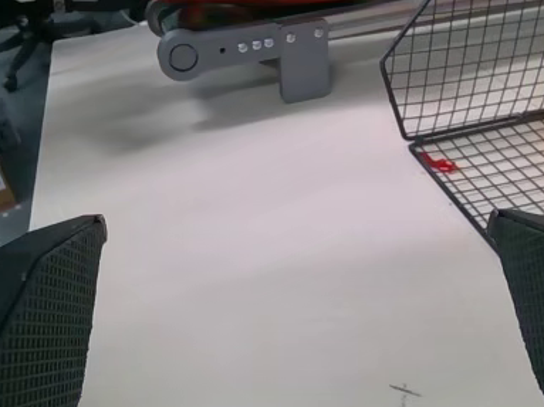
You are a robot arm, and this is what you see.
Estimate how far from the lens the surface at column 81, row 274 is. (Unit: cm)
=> 8.7
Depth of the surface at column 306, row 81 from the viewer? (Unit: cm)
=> 48.2
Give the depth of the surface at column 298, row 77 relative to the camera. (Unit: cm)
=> 47.8
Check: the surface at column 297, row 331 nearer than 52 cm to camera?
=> Yes
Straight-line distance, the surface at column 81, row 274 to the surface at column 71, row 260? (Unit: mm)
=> 5
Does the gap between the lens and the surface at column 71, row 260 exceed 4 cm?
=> Yes
